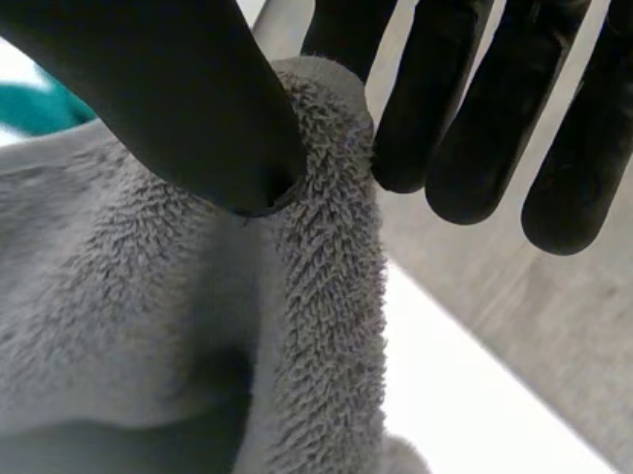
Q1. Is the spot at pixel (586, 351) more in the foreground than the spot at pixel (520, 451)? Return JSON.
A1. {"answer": false}

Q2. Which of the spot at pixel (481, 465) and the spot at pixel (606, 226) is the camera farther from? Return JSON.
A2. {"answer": "spot at pixel (606, 226)"}

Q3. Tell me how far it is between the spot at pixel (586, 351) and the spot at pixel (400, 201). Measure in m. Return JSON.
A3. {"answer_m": 0.304}

